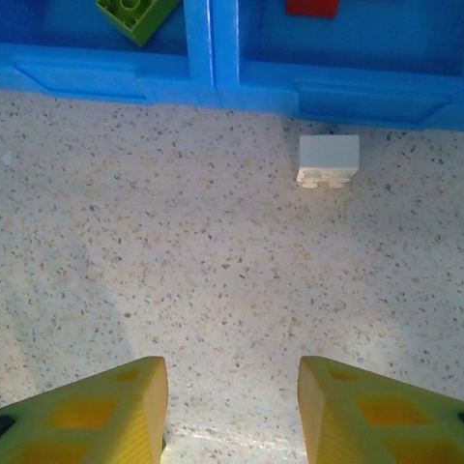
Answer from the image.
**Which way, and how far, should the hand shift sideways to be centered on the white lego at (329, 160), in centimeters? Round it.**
5 centimeters right

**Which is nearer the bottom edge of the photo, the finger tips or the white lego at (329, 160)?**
The finger tips

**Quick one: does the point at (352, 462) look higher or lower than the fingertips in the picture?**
Lower

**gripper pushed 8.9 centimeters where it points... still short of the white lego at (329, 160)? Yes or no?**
Yes

